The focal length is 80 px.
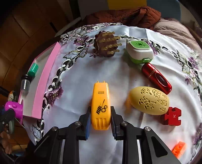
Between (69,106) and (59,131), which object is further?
(69,106)

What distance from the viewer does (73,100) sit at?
0.479ft

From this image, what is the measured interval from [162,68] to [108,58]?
12.7 cm

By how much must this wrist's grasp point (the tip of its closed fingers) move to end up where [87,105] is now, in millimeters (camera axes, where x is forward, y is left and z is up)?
(6, 24, 6)

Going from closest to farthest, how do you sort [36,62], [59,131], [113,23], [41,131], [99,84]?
[59,131]
[99,84]
[41,131]
[113,23]
[36,62]

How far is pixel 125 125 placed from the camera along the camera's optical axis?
0.075 metres

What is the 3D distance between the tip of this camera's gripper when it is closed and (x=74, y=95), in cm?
6.0

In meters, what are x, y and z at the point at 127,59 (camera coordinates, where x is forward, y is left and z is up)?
(0.155, -0.059, 0.063)

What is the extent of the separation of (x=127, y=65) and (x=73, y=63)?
0.145 metres

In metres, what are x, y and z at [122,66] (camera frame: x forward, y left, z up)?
(0.151, -0.046, 0.044)

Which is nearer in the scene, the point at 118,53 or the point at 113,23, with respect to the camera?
the point at 118,53

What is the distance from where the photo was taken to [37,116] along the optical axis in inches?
5.34

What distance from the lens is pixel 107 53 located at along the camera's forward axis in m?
0.154

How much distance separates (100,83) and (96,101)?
0.029 metres

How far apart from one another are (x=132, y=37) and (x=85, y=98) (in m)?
0.214

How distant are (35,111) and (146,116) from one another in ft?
0.767

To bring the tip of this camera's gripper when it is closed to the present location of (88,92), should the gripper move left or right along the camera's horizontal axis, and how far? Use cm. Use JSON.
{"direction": "left", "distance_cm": 2.5}

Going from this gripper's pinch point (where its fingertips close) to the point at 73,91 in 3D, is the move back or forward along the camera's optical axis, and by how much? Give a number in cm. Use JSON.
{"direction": "forward", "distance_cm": 2.5}

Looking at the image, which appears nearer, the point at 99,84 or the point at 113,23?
the point at 99,84

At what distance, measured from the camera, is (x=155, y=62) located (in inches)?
5.47

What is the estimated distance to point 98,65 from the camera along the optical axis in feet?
0.548

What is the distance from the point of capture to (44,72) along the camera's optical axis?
0.592ft

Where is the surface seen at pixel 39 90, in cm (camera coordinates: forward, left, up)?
(15.8, 16.0, -0.4)

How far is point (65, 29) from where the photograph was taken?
1.824ft

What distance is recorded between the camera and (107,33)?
0.425ft

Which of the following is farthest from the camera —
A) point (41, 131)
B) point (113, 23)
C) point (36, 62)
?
point (36, 62)

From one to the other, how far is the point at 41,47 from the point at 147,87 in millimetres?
731
